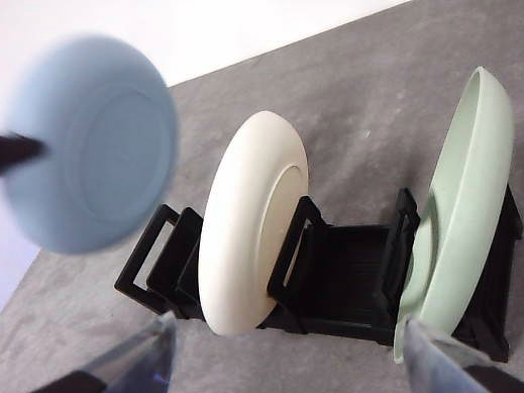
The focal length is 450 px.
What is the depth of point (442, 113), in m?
0.506
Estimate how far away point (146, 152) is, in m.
0.358
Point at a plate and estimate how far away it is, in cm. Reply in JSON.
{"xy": [91, 157], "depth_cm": 31.3}
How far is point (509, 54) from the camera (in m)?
0.500
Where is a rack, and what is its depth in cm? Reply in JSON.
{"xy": [333, 283], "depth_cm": 45.1}
